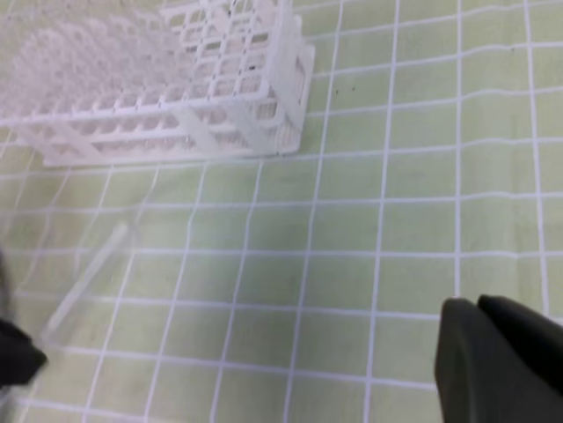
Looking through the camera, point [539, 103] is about 351 millimeters away.
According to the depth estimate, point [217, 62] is 380 millimeters from the camera.
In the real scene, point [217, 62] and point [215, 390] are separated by 223 millimeters, point to point.
